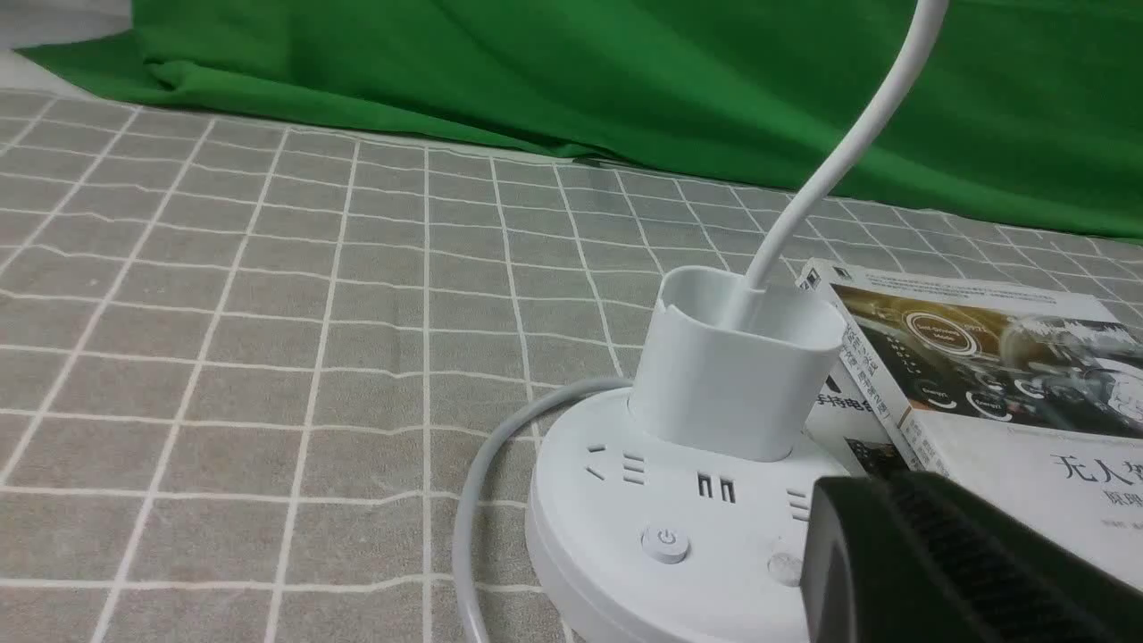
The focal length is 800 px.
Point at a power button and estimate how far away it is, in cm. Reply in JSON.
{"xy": [665, 544], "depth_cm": 27.1}
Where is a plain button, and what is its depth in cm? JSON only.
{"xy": [785, 566], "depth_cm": 27.5}
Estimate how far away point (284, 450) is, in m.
0.319
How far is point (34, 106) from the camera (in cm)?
53.3
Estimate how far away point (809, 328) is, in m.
0.318
